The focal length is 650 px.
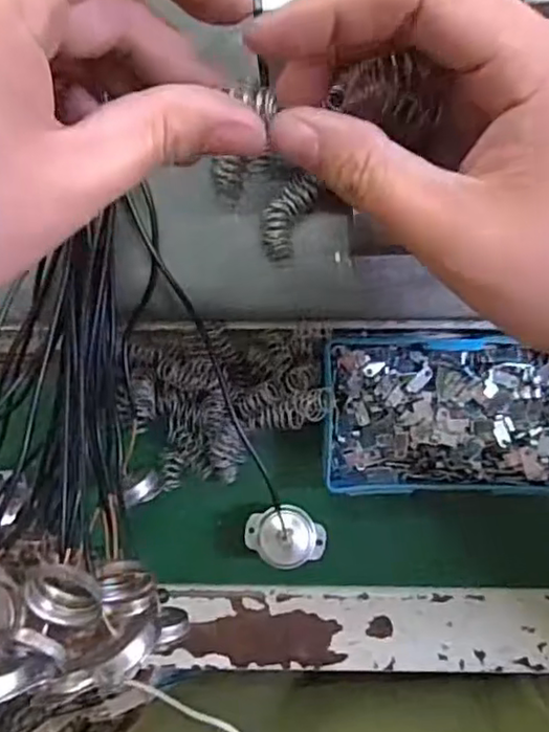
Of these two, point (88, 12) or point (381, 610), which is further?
point (381, 610)

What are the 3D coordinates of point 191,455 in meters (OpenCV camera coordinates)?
(-0.041, 0.043, 0.316)

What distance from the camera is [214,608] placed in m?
0.322

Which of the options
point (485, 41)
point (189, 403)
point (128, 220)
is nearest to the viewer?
point (485, 41)

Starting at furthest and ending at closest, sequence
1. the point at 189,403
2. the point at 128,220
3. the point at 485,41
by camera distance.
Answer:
the point at 189,403, the point at 128,220, the point at 485,41

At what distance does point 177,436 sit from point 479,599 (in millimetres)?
165

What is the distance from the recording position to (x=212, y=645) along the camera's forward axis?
32.4 cm

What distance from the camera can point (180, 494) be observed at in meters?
0.319

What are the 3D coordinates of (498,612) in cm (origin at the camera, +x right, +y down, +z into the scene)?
(10.8, 11.8, 31.8)

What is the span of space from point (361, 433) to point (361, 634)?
0.324 ft

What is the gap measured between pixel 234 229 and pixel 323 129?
0.121m

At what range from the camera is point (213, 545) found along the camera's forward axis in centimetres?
32.2

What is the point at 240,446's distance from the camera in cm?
31.1

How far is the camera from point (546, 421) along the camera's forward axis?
30.1cm

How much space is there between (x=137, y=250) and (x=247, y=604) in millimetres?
178

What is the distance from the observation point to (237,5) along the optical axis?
0.528 feet

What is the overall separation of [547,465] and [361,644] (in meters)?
0.123

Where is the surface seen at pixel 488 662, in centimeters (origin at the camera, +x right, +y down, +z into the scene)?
(10.3, 14.3, 31.9)

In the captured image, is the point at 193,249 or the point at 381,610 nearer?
the point at 193,249

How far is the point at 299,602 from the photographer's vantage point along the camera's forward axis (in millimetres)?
321

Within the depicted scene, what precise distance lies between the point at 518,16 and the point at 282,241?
0.145 m

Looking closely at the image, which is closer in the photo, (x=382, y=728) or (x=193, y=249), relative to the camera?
(x=193, y=249)

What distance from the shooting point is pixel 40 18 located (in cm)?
13.1
